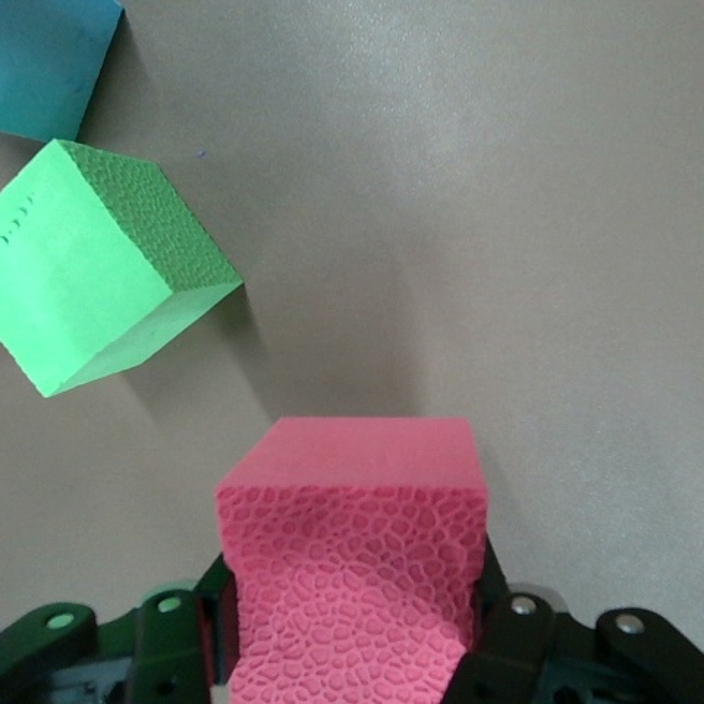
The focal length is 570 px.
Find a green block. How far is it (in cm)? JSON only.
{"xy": [88, 263], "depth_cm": 18.3}
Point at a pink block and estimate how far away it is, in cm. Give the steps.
Position in the image: (352, 519)
Opposite edges: (226, 560), (481, 560)
Size in pixels = 481 - 226 = 255 px
Physical size ≈ 5.9 cm
Distance = focal length * physical size / size in pixels = 570 * 5.9 / 255 = 13.2 cm
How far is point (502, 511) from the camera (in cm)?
24.5
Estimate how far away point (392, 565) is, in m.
0.128
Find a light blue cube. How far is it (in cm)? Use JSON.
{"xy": [13, 66], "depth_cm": 18.9}
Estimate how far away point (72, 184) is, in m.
0.178
